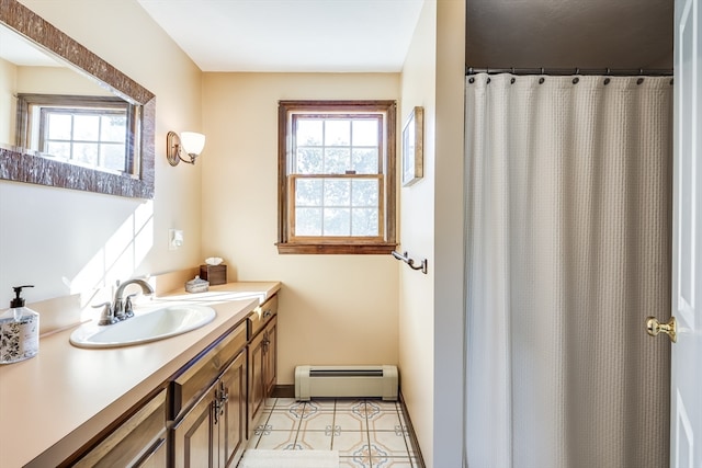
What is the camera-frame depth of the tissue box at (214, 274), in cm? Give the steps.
Edges: (199, 274), (227, 274)
Real size parallel to the image plane ~ 19.2 cm
Apparent size = 227 - 199 = 28 px
Focal length ~ 320 px
Distance from the camera = focal length * real size / apparent size = 320 * 19.2 / 28 = 219.4 cm
